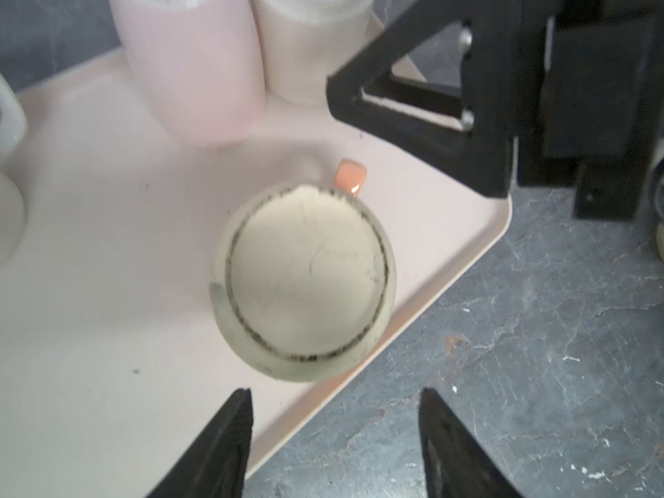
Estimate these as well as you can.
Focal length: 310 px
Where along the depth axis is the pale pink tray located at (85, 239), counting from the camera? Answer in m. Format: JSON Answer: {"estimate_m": 0.203}
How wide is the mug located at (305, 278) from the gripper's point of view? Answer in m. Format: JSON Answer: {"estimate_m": 0.075}
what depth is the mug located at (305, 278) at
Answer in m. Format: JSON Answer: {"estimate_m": 0.128}
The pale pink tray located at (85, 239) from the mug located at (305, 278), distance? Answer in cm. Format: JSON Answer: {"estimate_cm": 16.8}
